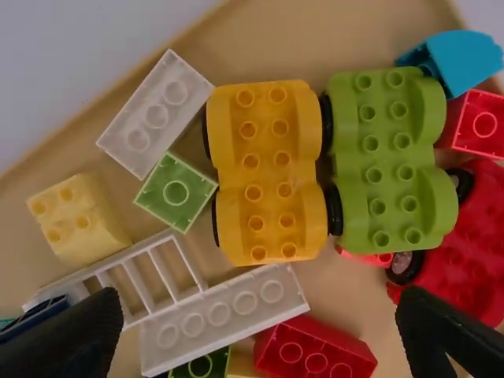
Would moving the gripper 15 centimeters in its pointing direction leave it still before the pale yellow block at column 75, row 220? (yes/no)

No.

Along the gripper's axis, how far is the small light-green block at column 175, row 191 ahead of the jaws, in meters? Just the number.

0.077

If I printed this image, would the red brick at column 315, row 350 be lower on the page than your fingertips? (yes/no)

Yes.

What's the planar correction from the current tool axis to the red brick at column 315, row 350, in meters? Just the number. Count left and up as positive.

-0.032, -0.087

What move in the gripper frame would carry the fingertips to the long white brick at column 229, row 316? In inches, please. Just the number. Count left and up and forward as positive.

0.7, -2.6, 2.1

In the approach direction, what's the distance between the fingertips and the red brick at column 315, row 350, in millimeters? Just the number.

48

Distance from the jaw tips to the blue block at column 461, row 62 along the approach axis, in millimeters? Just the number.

95

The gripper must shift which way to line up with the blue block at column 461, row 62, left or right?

right

